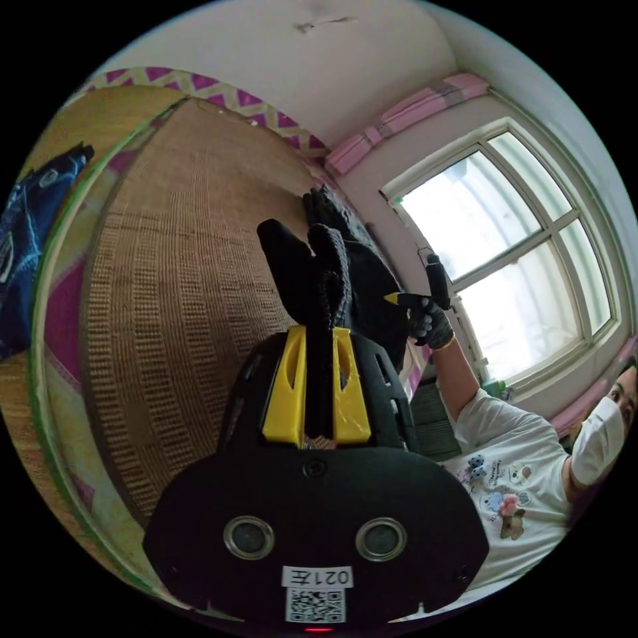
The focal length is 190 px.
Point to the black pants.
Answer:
(319, 279)

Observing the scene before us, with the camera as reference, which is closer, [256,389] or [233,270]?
[256,389]

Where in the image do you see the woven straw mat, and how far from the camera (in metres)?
(179, 266), 0.254 metres

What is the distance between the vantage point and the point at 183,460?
155mm

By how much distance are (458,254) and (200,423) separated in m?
2.072

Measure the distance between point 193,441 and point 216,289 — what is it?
24.4 cm

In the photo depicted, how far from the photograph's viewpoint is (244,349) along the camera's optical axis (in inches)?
11.61

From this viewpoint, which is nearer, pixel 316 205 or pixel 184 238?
pixel 184 238

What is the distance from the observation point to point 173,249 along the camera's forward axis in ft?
0.830

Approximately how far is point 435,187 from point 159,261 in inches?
87.02

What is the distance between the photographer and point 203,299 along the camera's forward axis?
0.890 feet

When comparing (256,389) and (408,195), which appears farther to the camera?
(408,195)

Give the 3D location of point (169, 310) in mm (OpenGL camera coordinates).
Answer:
(-224, 22, -221)

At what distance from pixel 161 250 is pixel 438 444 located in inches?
86.46

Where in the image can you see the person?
(512, 478)

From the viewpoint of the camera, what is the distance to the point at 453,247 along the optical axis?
1.437 metres

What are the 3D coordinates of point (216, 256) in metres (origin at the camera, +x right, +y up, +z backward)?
(-0.207, 0.136, -0.322)

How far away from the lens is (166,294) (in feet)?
0.737

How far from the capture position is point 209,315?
26.9 centimetres

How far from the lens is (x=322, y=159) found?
1703 mm
